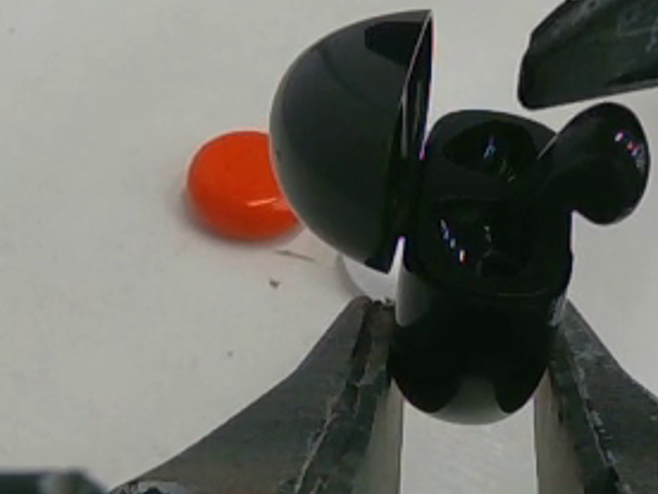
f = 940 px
Quick one: depth of the point at x=220, y=127, in mm? A rough figure will do. around 408 millimetres
How far is the point at x=220, y=127 to the point at x=51, y=125, in mm? A rough figure will do. around 67 millimetres
In three-dimensional space, how far apart are the point at x=75, y=204 and the point at x=601, y=158, in mm? A rough figure will do. around 290 millimetres
Which would the camera see as farther away: the point at x=323, y=361 or the point at x=36, y=58? the point at x=36, y=58
